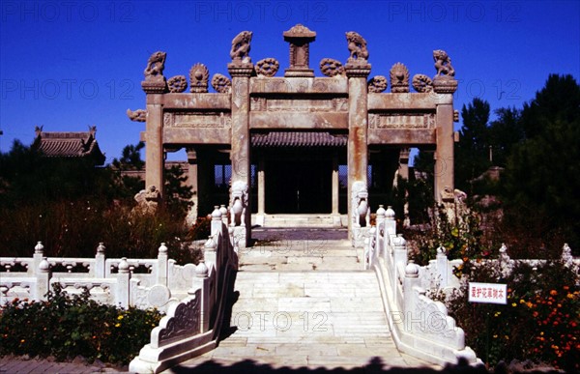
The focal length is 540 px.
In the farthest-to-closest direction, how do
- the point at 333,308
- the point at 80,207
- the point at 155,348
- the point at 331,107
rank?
the point at 331,107 > the point at 80,207 > the point at 333,308 > the point at 155,348

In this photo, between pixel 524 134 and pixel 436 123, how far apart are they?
27.5 meters

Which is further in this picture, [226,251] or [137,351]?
[226,251]

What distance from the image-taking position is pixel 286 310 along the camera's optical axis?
8.84 meters

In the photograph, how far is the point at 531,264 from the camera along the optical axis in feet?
27.3

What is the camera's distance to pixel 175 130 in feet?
46.1

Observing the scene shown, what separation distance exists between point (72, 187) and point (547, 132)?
12403mm

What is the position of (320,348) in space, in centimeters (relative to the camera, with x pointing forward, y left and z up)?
(763, -43, -228)

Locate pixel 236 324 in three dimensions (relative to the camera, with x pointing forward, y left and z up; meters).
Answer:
(8.59, 0.85, -2.19)

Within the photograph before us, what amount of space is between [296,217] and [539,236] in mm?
14029

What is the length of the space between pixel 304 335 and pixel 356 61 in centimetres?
798

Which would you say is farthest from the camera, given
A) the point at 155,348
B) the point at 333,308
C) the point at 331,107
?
the point at 331,107

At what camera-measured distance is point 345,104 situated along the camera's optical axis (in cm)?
1396

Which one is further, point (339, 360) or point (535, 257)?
point (535, 257)

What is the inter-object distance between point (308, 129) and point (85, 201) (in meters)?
5.73

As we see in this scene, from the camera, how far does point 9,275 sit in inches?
389

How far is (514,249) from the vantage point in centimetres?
992

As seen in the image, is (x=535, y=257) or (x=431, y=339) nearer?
(x=431, y=339)

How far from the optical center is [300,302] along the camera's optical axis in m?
9.05

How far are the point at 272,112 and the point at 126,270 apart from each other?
22.1 ft

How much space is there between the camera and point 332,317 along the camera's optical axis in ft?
28.3

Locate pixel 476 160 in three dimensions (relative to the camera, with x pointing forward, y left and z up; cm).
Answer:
(1617, -557, 78)

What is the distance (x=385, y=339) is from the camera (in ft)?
26.3
